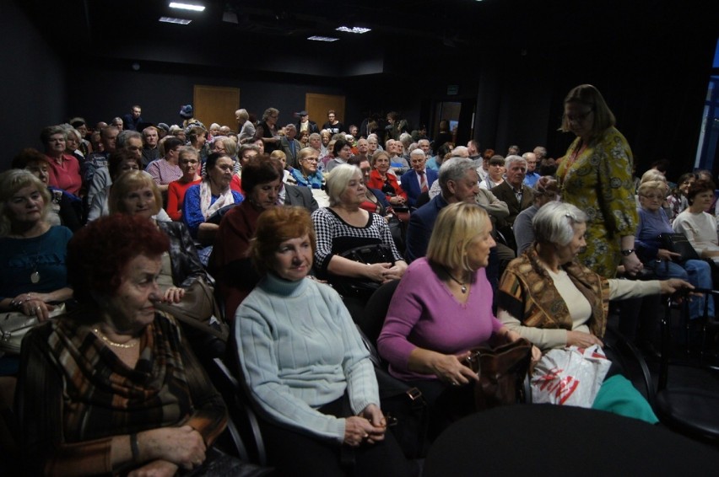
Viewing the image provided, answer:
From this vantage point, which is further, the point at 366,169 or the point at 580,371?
the point at 366,169

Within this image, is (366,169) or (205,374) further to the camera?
(366,169)

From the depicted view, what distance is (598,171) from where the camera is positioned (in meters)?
2.86

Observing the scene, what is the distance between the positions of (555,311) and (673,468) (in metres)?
0.94

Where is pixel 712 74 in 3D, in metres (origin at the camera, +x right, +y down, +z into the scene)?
(5.58, -2.59, 8.54)

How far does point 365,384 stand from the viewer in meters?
1.88

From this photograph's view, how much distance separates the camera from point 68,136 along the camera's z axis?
5.23m

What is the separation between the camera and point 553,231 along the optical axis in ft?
7.88

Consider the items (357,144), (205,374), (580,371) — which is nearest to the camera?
(205,374)

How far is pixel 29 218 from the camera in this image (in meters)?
2.36

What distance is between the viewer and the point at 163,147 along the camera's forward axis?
572 centimetres

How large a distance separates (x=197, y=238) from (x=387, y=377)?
2.02 m

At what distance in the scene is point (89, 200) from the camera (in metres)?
3.87

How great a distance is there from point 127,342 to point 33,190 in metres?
1.25

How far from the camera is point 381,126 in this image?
45.9 feet

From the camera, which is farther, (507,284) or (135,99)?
(135,99)

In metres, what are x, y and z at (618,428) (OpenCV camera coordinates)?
(0.79, 0.58, 1.66)

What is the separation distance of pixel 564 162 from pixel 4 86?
5365mm

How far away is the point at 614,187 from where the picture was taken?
2.81m

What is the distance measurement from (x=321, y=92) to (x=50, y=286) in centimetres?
1588

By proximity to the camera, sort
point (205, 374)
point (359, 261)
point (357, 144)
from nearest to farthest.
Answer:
point (205, 374)
point (359, 261)
point (357, 144)

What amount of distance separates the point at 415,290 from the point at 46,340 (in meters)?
1.25

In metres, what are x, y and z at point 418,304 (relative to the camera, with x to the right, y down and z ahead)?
(0.23, 0.26, 2.10)
